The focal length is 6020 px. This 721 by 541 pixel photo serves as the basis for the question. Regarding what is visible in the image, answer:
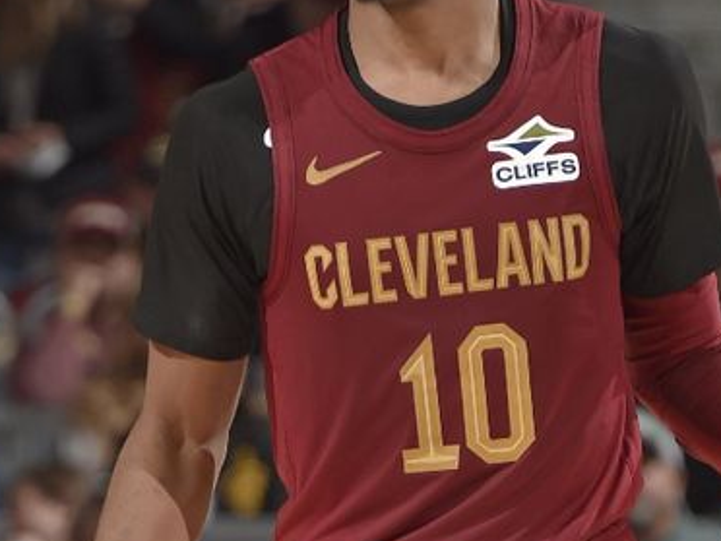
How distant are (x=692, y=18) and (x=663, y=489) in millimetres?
7893

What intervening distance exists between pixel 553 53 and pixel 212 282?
580 mm

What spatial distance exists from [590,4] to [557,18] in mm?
14642

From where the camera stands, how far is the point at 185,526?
314 inches

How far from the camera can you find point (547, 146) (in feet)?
25.7

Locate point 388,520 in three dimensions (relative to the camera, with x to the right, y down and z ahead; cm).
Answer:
(4, 32, 772)

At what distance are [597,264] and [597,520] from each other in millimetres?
333

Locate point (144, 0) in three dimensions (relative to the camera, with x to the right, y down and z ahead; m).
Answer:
(-0.72, -0.90, 20.07)

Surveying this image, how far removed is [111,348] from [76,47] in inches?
103

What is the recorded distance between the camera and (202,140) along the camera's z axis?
7878mm

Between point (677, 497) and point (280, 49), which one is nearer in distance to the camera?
point (280, 49)

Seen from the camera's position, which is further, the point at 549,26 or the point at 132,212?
the point at 132,212

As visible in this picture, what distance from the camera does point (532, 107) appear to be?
7.88 m

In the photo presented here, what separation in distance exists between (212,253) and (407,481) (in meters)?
0.41

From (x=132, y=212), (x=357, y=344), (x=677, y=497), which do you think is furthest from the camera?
(x=132, y=212)

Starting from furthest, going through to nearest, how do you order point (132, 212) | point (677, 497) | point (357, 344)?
point (132, 212)
point (677, 497)
point (357, 344)

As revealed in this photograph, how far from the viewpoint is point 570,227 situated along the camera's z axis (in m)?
7.78

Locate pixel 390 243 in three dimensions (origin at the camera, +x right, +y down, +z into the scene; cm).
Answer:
(4, -3, 770)

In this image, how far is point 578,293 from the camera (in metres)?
7.78

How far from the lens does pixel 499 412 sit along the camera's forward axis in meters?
7.70

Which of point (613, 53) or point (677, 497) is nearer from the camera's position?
point (613, 53)

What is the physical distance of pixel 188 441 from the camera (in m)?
8.03

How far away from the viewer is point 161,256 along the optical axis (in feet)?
26.0
